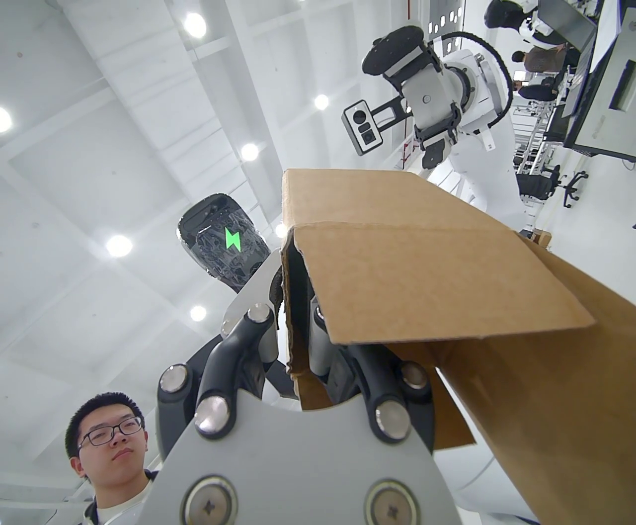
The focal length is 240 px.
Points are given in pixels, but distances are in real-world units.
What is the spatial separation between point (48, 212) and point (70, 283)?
0.825m

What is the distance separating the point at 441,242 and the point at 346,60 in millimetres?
6038

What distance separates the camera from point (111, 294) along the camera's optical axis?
2959 millimetres

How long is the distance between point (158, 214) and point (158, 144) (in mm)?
864

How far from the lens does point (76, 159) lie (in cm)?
245.4

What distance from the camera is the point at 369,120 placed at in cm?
32.7

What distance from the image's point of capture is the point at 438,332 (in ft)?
0.205

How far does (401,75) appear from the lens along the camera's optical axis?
245mm

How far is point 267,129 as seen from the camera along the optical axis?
391.7 centimetres

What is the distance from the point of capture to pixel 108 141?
2.583 meters

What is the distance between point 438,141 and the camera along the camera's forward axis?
267mm

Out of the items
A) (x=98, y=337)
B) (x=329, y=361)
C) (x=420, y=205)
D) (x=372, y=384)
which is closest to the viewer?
(x=372, y=384)

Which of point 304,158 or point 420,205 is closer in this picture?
point 420,205

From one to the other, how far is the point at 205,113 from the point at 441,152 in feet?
12.293

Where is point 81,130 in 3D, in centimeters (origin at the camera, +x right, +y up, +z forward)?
(-238.2, 136.9, 240.7)

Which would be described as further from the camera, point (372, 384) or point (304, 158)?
point (304, 158)

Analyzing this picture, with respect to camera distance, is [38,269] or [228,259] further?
[38,269]

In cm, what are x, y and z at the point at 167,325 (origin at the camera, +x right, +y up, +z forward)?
(-203.8, -101.3, 351.8)

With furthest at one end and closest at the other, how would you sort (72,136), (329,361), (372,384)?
1. (72,136)
2. (329,361)
3. (372,384)

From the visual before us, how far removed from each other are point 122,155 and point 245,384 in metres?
3.590

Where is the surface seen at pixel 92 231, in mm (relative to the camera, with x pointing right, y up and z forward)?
(-2475, 300, 2714)

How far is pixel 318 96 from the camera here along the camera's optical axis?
4.450 m

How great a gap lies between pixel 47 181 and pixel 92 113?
2.813 ft
